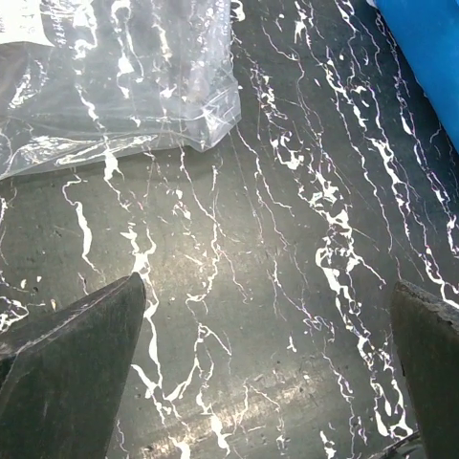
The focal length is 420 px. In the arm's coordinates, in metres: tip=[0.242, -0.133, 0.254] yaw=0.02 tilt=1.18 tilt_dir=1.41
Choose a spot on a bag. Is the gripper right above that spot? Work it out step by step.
Bag: at (78, 81)
Spot straight below the gripper: (160, 322)
Gap right in the image: about -0.093 m
Gap up in the image: about 0.223 m
Image right, in the arm's axes = (cos(yaw), sin(yaw)) = (cos(0.02), sin(0.02)) = (1.000, 0.020)
Image up, in the arm's axes = (-sin(yaw), cos(yaw)) = (-0.020, 1.000)
Move = gap right * image right + gap up * image up = -0.093 * (1.000, 0.020) + 0.223 * (-0.020, 1.000) = (-0.097, 0.221) m
New position = tip + move = (0.242, -0.133) + (-0.097, 0.221) = (0.145, 0.088) m
Distance to move = sqrt((-0.097)^2 + 0.221^2) = 0.241 m
Lined up (within 0.02 m)? 0.241 >= 0.02, so no
